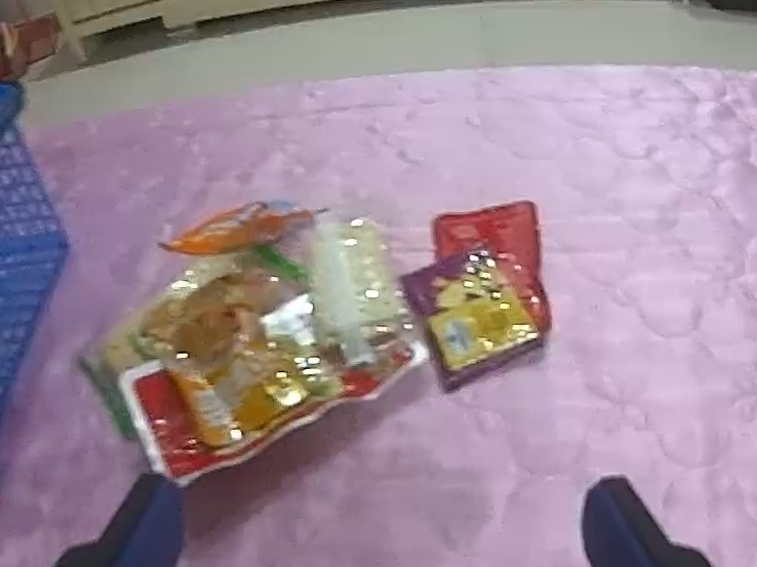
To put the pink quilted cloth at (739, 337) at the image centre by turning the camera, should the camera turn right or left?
right
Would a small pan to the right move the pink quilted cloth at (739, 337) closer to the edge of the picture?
no
